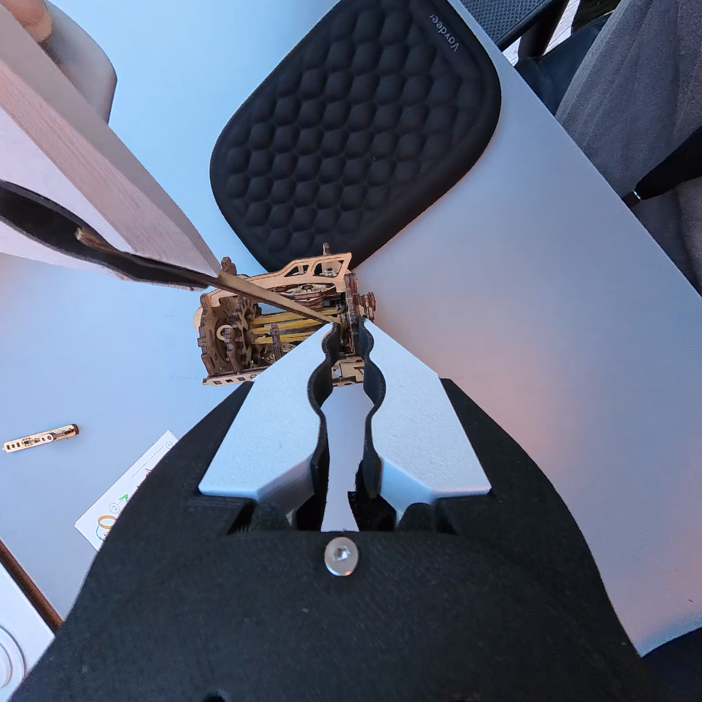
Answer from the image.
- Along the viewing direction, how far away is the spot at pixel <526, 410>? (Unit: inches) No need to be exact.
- 8 inches
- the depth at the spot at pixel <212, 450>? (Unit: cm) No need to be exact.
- 7 centimetres
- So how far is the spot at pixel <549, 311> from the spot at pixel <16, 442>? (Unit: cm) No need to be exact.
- 45 centimetres
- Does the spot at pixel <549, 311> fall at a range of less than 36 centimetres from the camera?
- yes
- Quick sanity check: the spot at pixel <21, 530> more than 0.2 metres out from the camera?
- yes
